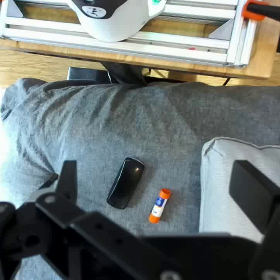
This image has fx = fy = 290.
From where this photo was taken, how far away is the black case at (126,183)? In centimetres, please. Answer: 80 cm
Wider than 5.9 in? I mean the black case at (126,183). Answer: No
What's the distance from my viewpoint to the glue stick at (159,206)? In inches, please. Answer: 31 in
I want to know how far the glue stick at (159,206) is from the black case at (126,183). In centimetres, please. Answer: 11 cm
